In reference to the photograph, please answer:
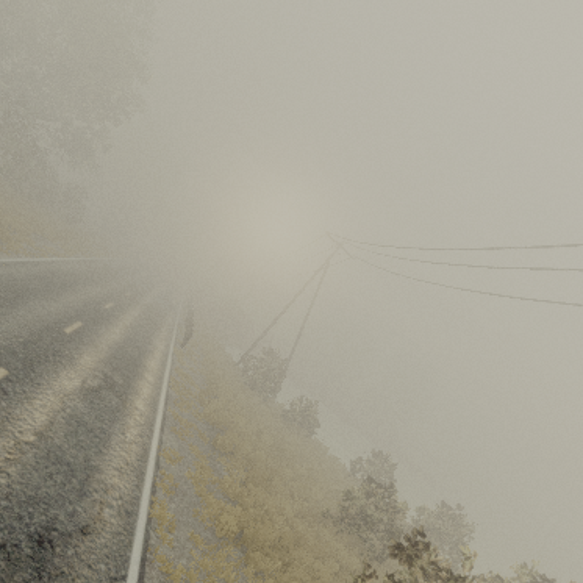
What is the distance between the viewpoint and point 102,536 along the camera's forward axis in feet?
24.6

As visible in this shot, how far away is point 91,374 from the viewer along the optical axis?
13.4m

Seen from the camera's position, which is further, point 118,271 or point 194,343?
point 118,271

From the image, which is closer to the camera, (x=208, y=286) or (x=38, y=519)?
(x=38, y=519)

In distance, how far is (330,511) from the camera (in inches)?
653

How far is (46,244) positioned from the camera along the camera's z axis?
2856 centimetres

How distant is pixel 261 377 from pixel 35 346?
1865 cm

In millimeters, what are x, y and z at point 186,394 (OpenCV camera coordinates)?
(-4080, 4063, 19373)

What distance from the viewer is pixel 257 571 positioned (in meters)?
10.4

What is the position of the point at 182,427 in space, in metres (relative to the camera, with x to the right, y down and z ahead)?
(-3.44, 4.31, 15.59)

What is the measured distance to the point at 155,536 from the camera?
881 centimetres

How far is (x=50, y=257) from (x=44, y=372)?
651 inches

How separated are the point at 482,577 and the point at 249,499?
232 inches

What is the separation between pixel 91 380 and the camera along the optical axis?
12997 millimetres

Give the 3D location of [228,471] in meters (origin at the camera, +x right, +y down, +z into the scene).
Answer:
(-1.89, 5.45, 14.90)

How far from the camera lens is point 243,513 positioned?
11378 millimetres

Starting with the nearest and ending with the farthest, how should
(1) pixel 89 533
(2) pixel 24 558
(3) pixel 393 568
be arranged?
(2) pixel 24 558 < (1) pixel 89 533 < (3) pixel 393 568

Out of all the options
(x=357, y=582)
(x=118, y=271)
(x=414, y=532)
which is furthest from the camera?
(x=118, y=271)

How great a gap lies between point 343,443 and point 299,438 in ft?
66.4

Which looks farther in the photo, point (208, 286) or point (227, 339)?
point (208, 286)
